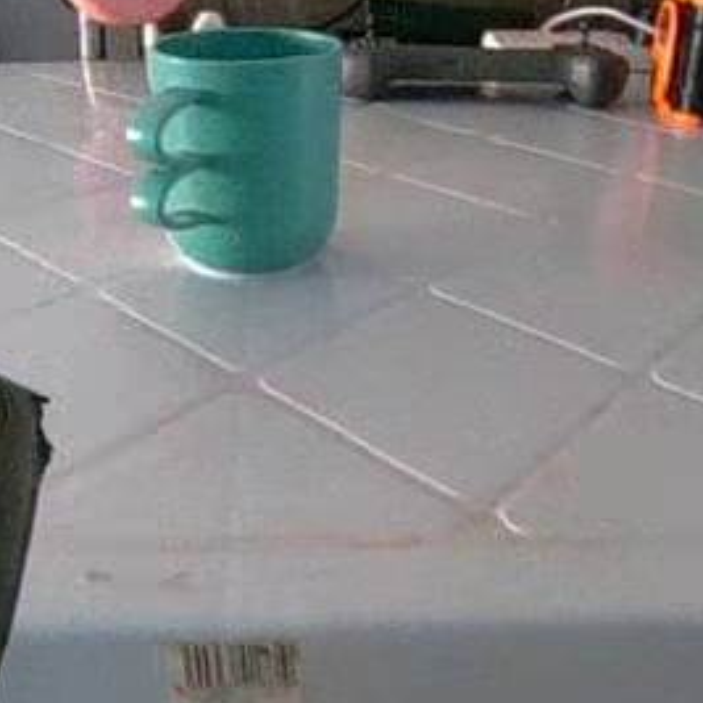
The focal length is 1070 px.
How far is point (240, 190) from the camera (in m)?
0.43
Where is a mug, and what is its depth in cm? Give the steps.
Pixel: (246, 146)
Opposite edges: (130, 144), (340, 144)
Span in the image = 340 − 130 = 210 px
Physical span ≈ 8.8 cm
Distance = focal length × physical span / span in the image = 1070 × 8.8 / 210 = 44.8 cm
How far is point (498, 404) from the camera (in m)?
0.36
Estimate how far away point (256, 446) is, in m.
0.33
